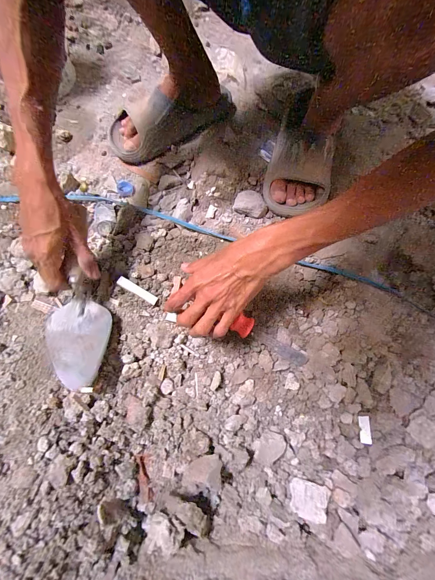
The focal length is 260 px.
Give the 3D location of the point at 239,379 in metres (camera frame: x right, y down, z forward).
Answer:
(0.036, 0.143, 0.412)

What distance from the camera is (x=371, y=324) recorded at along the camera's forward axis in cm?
44.3

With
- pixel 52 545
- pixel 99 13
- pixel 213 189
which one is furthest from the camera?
pixel 99 13

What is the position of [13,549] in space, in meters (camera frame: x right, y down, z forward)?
(-0.240, 0.305, 0.303)

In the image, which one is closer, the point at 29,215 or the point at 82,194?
the point at 29,215

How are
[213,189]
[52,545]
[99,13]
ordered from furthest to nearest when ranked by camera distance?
[99,13] > [213,189] > [52,545]

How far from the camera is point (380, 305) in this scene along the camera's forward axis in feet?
1.479

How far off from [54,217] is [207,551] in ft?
1.596

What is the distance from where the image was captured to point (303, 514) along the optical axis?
0.336 meters

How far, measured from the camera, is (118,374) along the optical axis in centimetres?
41.9

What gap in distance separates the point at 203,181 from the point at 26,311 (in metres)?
0.403

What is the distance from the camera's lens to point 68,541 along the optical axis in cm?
32.2

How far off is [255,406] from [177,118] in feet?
1.932

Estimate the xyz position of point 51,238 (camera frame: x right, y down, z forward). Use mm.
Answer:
(-219, -68, 341)

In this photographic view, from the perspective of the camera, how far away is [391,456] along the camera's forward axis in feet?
1.205

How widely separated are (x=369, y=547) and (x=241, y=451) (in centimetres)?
20.1

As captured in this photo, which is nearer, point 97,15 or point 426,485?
point 426,485

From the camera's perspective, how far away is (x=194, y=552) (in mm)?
335

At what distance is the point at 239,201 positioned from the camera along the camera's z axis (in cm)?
50.4

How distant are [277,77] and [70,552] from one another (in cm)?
96.6

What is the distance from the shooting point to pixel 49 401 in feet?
1.258

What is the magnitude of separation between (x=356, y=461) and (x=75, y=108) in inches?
35.65
